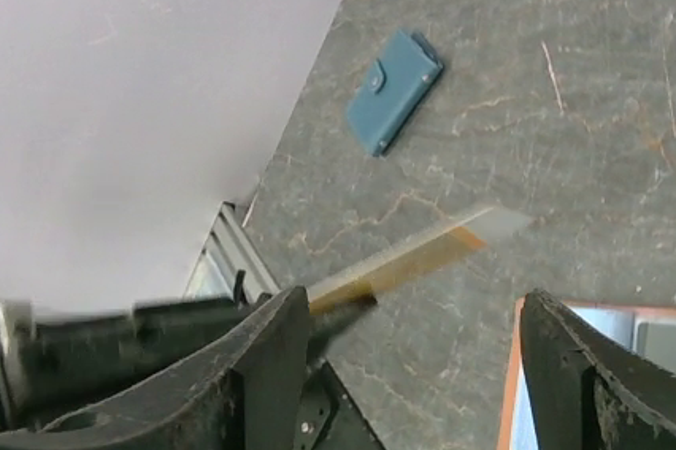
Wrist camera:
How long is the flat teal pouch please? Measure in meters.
0.111 metres
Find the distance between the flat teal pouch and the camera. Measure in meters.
0.568 metres
